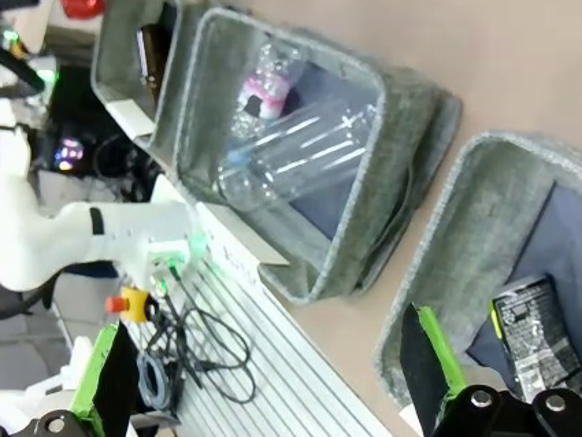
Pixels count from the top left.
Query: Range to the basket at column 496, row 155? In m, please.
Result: around 0.318 meters
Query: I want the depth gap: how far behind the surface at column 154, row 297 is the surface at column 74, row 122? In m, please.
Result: around 0.889 meters
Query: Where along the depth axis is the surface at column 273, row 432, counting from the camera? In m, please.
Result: around 0.781 meters
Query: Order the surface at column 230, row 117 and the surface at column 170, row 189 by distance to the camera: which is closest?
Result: the surface at column 230, row 117
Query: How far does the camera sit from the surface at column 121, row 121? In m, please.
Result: around 0.727 meters
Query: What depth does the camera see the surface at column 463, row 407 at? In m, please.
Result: around 0.094 meters
